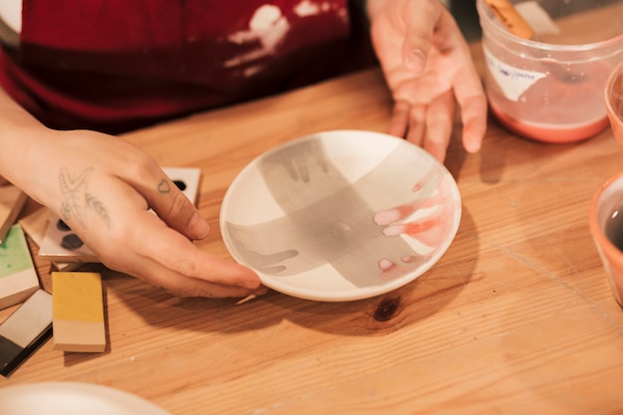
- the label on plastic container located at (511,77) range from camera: 27 in
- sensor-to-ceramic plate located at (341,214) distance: 27 in
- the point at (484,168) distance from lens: 28 in
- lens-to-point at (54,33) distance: 31 in
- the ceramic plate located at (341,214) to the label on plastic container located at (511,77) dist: 6 in
